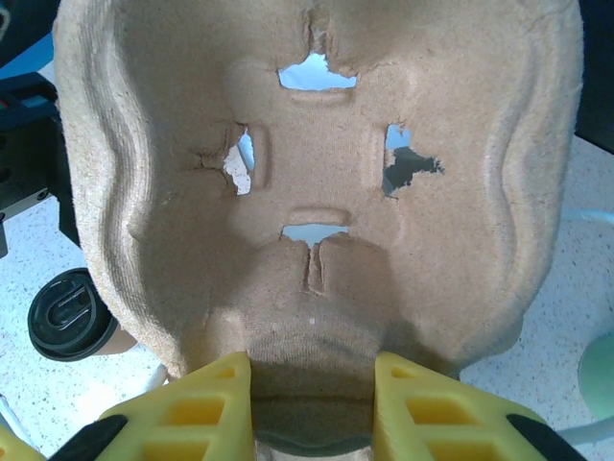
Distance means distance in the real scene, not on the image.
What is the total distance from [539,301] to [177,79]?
0.45 metres

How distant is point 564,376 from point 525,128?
0.41m

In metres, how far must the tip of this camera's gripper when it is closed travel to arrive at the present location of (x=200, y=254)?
0.04

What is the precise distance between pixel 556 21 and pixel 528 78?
0.035 feet

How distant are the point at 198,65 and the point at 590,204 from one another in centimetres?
51.5

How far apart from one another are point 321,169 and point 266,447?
0.229ft

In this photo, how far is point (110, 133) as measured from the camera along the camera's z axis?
7.7 centimetres

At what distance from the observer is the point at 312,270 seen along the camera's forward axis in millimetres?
94

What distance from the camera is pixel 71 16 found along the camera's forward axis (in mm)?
71

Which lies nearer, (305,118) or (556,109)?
(556,109)

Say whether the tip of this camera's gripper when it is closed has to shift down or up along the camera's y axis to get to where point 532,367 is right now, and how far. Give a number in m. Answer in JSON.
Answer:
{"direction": "down", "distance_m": 0.104}

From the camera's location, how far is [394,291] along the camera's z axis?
9.6 centimetres

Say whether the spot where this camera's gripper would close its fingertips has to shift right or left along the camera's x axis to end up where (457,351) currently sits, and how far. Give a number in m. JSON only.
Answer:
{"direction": "right", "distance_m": 0.033}

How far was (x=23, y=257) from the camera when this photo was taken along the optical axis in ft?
1.61

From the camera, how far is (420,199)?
3.80 inches

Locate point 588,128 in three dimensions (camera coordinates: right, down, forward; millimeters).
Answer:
(354, -134, 469)

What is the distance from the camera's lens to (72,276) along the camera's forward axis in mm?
360

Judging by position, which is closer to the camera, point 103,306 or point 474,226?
point 474,226

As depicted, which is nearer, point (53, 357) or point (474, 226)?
point (474, 226)

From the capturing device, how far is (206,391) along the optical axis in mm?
72

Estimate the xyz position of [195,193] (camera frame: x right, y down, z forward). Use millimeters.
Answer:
(-28, -10, 92)

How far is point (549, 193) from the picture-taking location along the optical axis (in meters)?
0.08

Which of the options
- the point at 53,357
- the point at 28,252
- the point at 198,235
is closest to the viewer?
the point at 198,235

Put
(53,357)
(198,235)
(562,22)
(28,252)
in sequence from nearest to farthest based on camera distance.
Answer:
1. (562,22)
2. (198,235)
3. (53,357)
4. (28,252)

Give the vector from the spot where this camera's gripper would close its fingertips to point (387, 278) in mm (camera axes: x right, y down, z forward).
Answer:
(19, -23, 5)

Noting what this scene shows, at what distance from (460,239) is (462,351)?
2.6cm

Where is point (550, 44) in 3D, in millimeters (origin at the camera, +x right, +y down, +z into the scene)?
(48, -38, 74)
